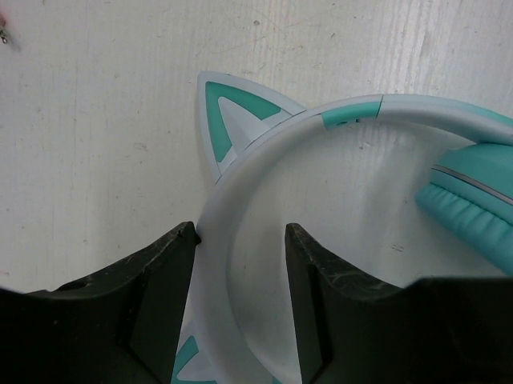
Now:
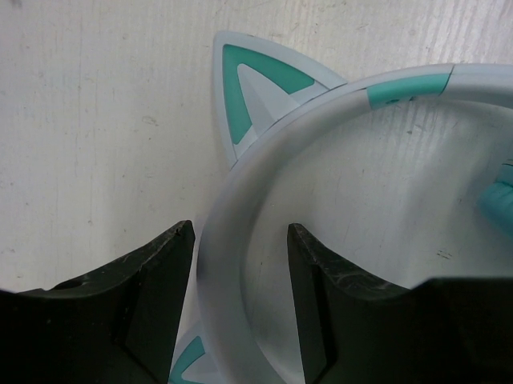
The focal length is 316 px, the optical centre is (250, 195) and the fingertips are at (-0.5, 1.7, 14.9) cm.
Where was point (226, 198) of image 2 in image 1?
[212, 209]
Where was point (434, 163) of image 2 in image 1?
[383, 172]
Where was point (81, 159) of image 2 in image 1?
[76, 183]
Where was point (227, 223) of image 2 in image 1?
[214, 231]
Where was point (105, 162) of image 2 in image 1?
[99, 185]
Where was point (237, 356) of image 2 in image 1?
[227, 353]
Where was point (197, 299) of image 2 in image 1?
[190, 300]
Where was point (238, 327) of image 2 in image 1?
[226, 327]
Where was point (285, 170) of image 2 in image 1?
[261, 183]
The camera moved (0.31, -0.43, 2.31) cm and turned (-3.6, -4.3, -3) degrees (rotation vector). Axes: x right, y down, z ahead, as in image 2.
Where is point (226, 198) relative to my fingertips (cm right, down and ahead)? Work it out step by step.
Match in image 1: (212, 209)
Lens distortion: small
Corrected for the turn = (212, 209) rotated by (3.6, 4.3, 3) degrees = (236, 188)
Parallax in x = 236 - 226 = 10 px
Pixels from centre = 236 - 250 = -14 px
Depth = (focal length × move right - pixels from centre × move ahead) / parallax = (316 × 0.31 - (-14) × 2.31) / 10 = (97.96 - (-32.34)) / 10 = 130.3 / 10 = 13.0 cm
Right of the camera = (x - centre x) × depth / focal length = (226 - 250) × 13.0 / 316 = -1.0 cm
Down from the camera = (y - centre y) × depth / focal length = (198 - 195) × 13.0 / 316 = 0.1 cm
Offset = (right, down, depth) - fingertips = (-1.0, 0.1, 13.0) - (-0.5, 1.7, 14.9) = (-0.5, -1.6, -1.9) cm
Is that point where the fingertips would close? no
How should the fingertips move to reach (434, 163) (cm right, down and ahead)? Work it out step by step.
Match in image 1: (383, 172)
Lens distortion: small
Corrected for the turn = (383, 172) rotated by (3.6, 4.3, 3) degrees = (414, 159)
Parallax in x = 414 - 434 = -20 px
Pixels from centre = 414 - 250 = 164 px
Depth = (focal length × move right - pixels from centre × move ahead) / parallax = (316 × 0.31 - 164 × 2.31) / (-20) = (97.96 - 378.84) / (-20) = -280.88 / (-20) = 14.0 cm
Right of the camera = (x - centre x) × depth / focal length = (434 - 250) × 14.0 / 316 = 8.2 cm
Down from the camera = (y - centre y) × depth / focal length = (163 - 195) × 14.0 / 316 = -1.4 cm
Offset = (right, down, depth) - fingertips = (8.2, -1.4, 14.0) - (-0.5, 1.7, 14.9) = (8.7, -3.1, -0.9) cm
Is that point where the fingertips would close? no
